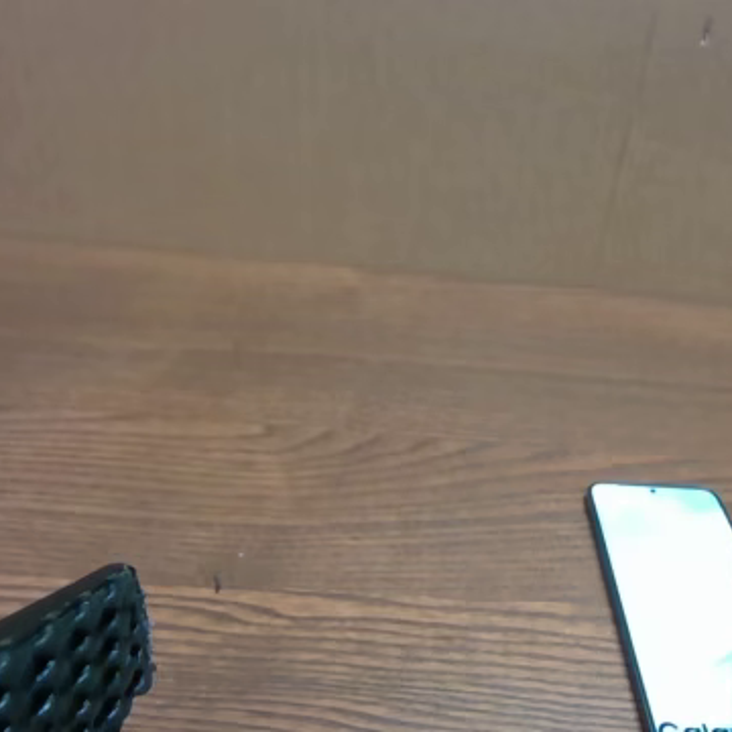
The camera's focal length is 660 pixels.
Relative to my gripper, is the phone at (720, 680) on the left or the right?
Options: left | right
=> right
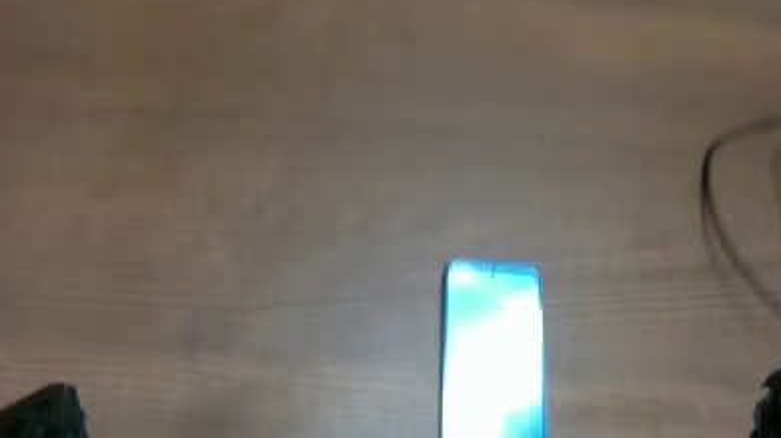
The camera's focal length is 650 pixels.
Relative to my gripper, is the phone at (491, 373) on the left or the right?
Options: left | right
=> right
